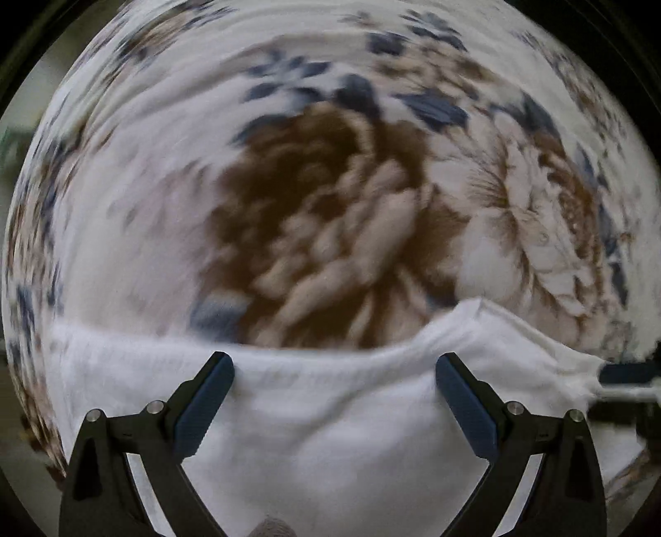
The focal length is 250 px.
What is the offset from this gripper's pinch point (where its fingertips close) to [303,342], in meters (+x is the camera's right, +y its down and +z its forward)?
(-0.014, -0.006, -0.017)

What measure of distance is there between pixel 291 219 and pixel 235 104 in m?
0.089

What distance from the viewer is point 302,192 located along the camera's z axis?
116 millimetres

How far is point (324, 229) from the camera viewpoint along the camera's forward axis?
0.115 metres

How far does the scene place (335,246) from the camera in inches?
4.48

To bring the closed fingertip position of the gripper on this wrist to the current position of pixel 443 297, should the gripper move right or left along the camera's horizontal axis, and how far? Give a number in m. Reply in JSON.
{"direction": "right", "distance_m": 0.052}

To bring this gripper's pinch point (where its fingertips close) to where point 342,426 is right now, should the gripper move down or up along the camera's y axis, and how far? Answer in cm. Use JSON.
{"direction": "down", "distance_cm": 3.4}

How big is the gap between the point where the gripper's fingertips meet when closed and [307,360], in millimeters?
23

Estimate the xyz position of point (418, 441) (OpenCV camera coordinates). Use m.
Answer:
(0.041, 0.079, 0.101)

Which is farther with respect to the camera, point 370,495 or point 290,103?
point 290,103

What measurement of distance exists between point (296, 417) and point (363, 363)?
0.134 feet

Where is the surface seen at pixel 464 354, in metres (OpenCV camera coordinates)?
(0.064, 0.037, 0.108)

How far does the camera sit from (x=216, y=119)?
11.8 cm

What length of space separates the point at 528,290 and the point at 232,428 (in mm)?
173

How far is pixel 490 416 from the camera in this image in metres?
0.060

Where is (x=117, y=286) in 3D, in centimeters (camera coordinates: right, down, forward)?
(-13.1, 0.5, 11.2)

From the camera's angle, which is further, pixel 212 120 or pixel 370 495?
pixel 212 120

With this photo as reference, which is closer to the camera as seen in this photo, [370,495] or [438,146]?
[370,495]

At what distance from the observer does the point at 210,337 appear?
112mm

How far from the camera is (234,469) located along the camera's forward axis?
96 millimetres

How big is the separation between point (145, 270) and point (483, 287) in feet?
0.588

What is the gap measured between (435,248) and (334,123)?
0.277 feet

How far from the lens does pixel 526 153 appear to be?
0.117 m

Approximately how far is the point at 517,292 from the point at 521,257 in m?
0.020

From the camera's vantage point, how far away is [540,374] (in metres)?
0.102
